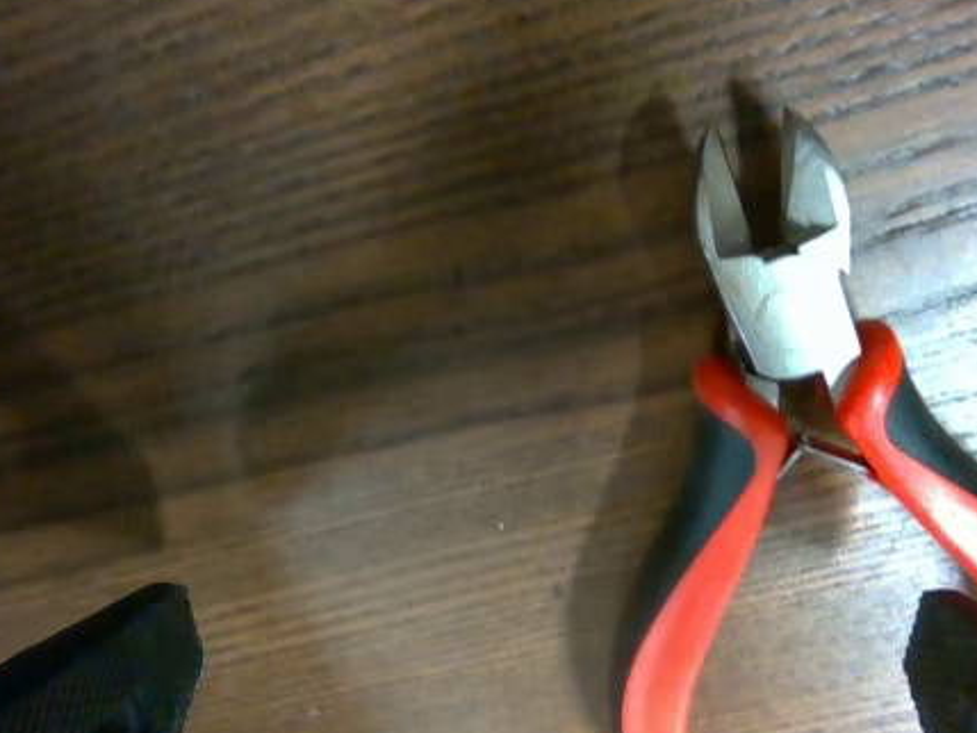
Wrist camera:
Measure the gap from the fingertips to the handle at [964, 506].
55 mm

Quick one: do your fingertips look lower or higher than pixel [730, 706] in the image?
Higher

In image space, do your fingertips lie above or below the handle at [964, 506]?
Below

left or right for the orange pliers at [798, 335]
Right

